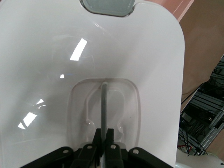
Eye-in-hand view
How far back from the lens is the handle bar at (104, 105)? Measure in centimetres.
Roughly 17.3 cm from the viewpoint.
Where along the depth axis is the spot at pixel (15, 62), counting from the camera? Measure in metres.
The camera is 0.161 m from the spot at pixel (15, 62).
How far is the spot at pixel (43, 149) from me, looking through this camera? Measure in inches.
Around 7.3 in.
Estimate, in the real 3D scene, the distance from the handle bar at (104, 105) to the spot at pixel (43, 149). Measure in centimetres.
Roughly 10.7 cm in a straight line.
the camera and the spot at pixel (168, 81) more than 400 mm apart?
no
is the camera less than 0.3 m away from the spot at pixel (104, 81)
yes
